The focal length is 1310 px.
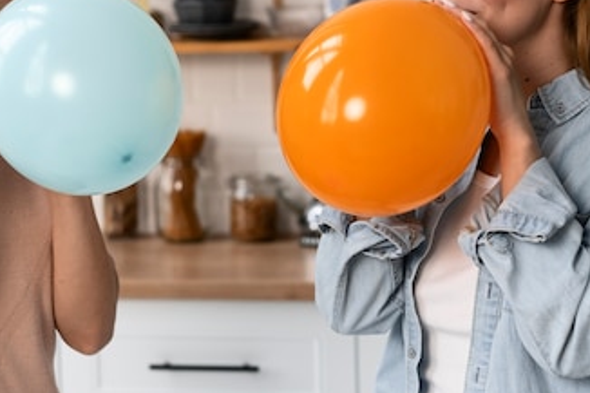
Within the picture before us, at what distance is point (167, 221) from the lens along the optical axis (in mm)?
3110

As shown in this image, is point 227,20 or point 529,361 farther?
point 227,20

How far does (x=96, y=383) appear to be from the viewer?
105 inches

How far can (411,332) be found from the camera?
1528 mm

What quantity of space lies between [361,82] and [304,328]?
1.37 m

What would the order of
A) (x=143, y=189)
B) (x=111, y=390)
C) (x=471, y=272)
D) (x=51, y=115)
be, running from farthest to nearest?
(x=143, y=189), (x=111, y=390), (x=471, y=272), (x=51, y=115)

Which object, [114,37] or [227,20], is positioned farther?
[227,20]

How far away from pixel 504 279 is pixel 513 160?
13 centimetres

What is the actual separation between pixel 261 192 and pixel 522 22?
65.0 inches

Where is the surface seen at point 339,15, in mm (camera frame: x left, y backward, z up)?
(-47, -1384, 192)

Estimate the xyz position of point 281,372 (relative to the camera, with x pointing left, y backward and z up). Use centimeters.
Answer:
(3, -263, -35)

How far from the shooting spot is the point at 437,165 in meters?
1.32

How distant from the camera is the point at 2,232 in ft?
4.86

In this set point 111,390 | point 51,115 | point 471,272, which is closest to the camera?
point 51,115

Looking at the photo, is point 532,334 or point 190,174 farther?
point 190,174

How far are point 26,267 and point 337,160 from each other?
16.1 inches

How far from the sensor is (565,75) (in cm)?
150

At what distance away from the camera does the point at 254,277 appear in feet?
8.60

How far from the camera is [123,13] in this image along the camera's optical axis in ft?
4.39

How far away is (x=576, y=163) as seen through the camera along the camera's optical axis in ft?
4.79

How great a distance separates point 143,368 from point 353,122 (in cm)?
147

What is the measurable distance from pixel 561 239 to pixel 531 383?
164 millimetres

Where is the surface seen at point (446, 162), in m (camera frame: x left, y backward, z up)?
(-0.15, -1.33, 0.03)
